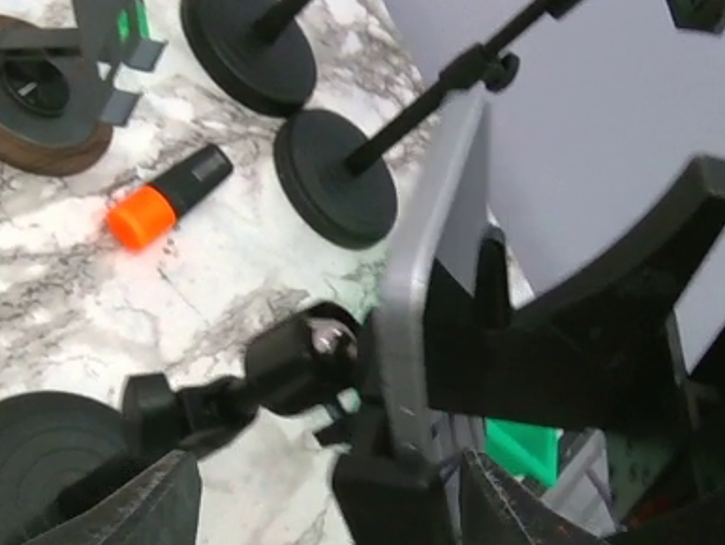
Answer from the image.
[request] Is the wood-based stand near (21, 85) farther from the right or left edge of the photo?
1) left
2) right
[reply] 2
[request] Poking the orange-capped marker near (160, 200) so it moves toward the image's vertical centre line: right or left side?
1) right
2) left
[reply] 2
